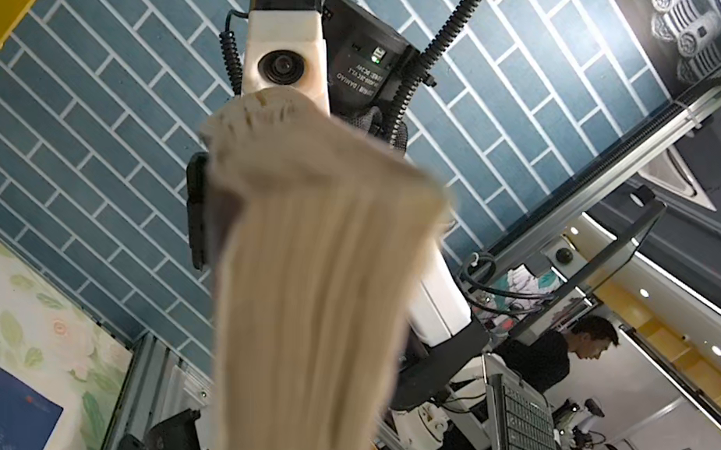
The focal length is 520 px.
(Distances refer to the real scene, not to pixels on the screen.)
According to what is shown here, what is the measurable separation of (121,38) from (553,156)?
0.651 metres

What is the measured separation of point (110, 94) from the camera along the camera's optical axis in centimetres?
68.8

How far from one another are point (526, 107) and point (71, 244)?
71.6 cm

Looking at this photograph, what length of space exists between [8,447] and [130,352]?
0.284m

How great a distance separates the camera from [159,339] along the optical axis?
848 millimetres

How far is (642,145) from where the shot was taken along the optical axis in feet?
2.780

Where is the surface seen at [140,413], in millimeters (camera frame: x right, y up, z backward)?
(-316, -251, -706)

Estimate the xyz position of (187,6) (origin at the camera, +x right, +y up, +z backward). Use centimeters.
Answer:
(-23.6, 27.3, -66.4)

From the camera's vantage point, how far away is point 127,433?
0.658 meters

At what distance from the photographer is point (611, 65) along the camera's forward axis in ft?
2.658

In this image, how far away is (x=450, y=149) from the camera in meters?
0.818

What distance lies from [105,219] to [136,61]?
0.236 metres

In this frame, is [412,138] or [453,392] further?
[453,392]

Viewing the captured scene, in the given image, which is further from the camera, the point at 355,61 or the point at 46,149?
the point at 46,149

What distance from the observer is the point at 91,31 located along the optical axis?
25.63 inches

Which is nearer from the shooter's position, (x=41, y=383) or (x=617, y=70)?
(x=41, y=383)

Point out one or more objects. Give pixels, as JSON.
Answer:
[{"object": "book", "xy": [310, 348]}]

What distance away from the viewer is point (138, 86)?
691mm
